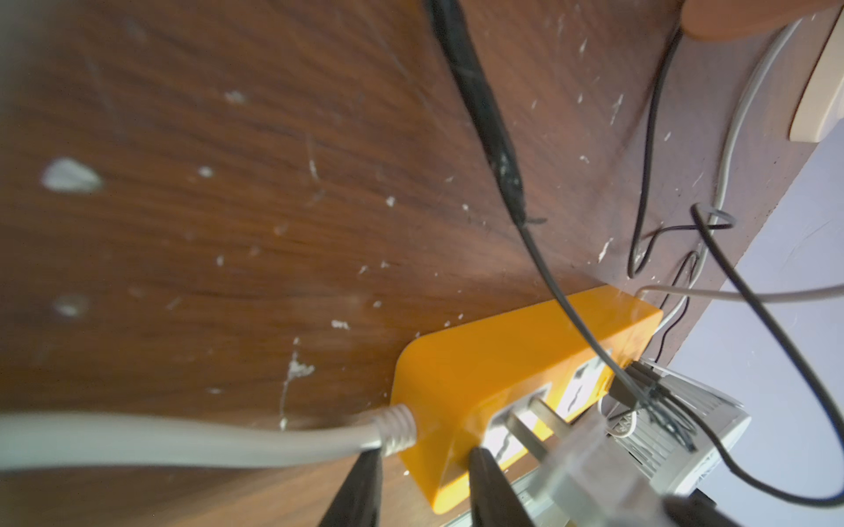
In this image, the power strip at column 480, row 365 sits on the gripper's right.
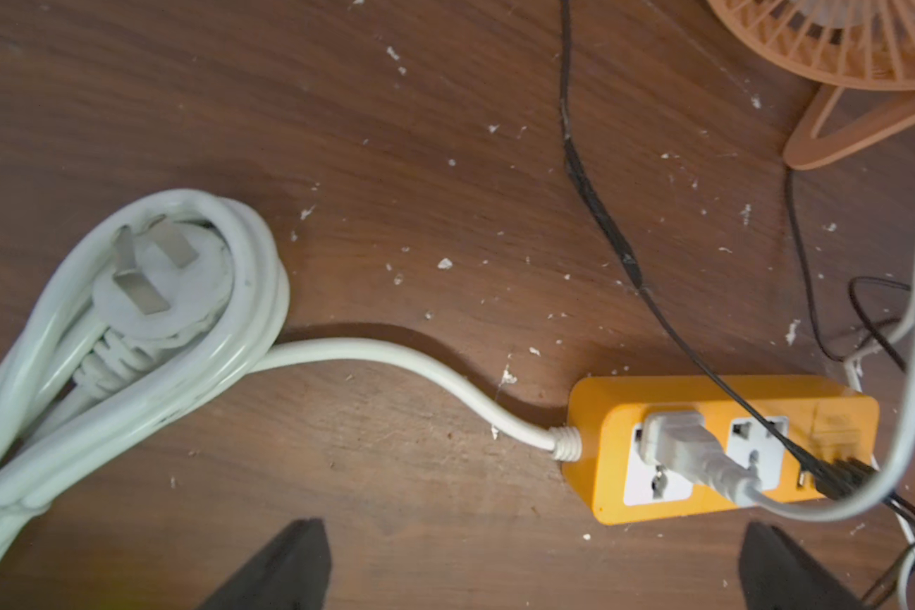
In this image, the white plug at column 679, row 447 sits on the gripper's right.
